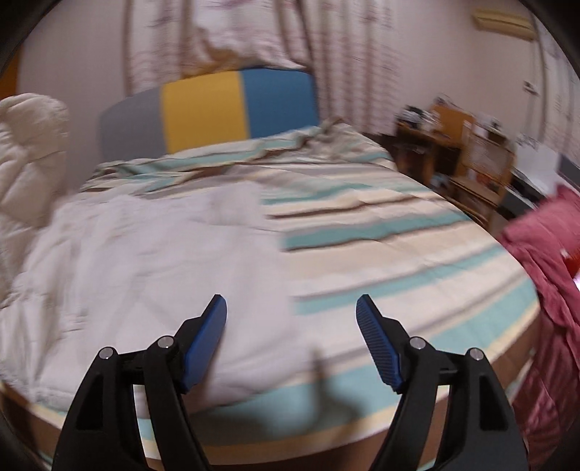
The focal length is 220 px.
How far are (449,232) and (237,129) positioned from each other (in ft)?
3.12

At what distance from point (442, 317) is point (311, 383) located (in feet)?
0.48

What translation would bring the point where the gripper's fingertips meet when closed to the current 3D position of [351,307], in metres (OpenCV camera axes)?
(0.059, 0.026, 0.078)

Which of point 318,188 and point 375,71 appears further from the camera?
point 375,71

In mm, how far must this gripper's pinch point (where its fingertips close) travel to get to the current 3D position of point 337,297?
103

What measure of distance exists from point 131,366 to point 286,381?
0.12 m

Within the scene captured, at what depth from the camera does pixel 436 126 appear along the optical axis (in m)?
1.33

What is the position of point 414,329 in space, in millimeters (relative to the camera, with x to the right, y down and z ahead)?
(119, 81, 178)

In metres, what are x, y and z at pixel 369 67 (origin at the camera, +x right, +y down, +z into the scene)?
(0.490, -1.076, 0.987)

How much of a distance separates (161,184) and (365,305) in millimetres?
583

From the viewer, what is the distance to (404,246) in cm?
28.0

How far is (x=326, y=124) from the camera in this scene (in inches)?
36.39

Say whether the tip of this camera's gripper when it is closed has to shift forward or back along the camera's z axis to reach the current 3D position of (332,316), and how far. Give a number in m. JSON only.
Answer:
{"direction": "forward", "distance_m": 0.071}

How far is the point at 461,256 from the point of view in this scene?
10.06 inches

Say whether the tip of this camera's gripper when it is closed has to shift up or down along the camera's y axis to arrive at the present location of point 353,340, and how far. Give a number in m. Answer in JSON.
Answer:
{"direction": "down", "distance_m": 0.047}

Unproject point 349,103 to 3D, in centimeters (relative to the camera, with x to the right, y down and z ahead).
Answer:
(35.8, -83.4, 110.9)

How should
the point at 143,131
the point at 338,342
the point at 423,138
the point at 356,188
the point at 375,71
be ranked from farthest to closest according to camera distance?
the point at 423,138 > the point at 375,71 > the point at 143,131 > the point at 356,188 > the point at 338,342

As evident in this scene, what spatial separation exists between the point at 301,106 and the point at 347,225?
0.96 meters

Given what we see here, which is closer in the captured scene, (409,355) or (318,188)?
(409,355)

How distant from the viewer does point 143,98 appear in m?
0.72

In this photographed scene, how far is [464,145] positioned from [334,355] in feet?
5.77

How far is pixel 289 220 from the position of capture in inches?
13.35

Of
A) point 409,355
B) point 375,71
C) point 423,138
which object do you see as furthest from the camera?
point 423,138

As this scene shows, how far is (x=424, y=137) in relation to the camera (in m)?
1.14

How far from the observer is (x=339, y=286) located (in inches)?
9.06

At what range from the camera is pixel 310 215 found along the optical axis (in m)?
0.35

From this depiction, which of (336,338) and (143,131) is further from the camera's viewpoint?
(143,131)
